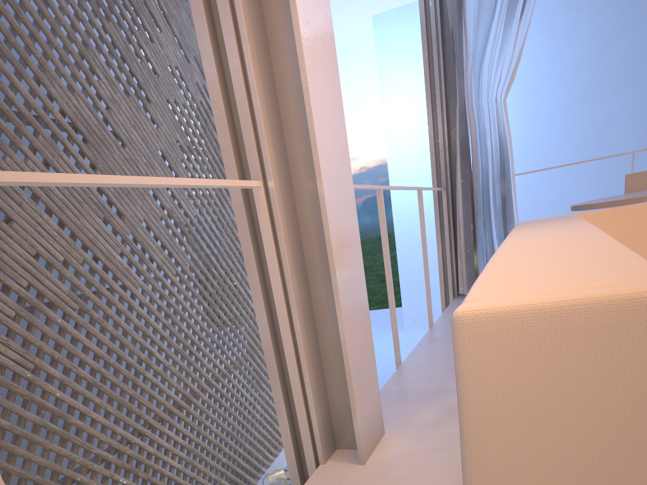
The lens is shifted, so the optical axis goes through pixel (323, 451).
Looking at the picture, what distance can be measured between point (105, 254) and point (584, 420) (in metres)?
2.84

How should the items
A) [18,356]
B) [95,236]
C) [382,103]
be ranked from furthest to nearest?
[382,103] > [95,236] > [18,356]

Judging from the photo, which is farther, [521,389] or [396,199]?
[396,199]

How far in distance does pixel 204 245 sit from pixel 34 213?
1514mm

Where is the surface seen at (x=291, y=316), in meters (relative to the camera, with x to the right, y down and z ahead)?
(-0.05, -0.23, 0.89)

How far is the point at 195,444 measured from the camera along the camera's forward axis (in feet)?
11.5

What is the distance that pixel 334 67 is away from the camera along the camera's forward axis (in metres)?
0.81

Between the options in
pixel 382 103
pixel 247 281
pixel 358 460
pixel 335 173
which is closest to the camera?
pixel 335 173

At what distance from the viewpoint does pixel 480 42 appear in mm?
2100

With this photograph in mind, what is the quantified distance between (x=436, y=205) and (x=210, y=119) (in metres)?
2.36

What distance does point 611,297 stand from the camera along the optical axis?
0.87ft

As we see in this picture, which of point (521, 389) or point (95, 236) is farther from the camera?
point (95, 236)

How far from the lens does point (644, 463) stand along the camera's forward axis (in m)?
0.29

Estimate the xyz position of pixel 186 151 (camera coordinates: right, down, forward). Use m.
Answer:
(-0.91, -1.99, 3.45)

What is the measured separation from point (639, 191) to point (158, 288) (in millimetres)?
2452

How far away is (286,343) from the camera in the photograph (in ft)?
2.94

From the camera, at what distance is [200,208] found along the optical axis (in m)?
3.60

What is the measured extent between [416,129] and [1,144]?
713 cm

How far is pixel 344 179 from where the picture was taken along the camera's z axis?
33.5 inches

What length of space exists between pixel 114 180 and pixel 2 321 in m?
1.87

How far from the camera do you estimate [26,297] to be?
2157mm

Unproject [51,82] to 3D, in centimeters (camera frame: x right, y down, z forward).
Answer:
(-123, -167, 235)
